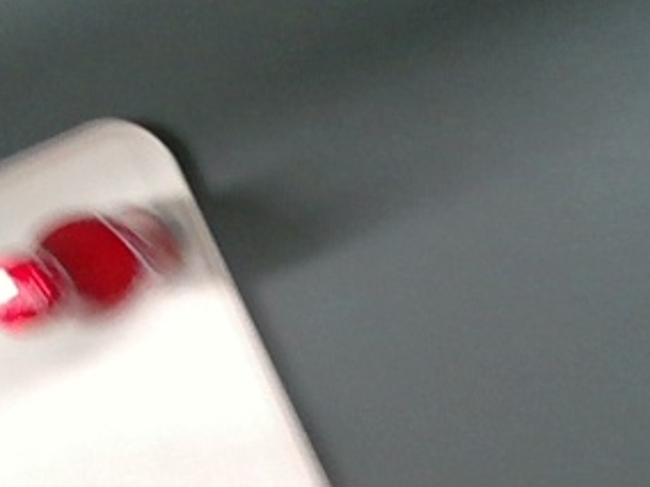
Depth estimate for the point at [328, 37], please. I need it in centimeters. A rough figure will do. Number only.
49
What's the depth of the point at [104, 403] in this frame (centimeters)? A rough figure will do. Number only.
50
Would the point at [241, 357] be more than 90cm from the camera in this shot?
Nope.
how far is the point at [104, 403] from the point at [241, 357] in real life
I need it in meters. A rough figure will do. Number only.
0.08
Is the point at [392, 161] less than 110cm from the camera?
Yep.
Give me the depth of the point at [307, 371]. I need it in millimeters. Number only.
503
